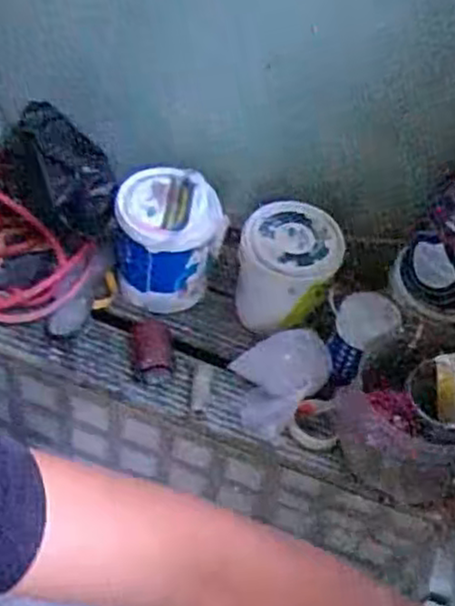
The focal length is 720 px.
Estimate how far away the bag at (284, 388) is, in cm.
129.1
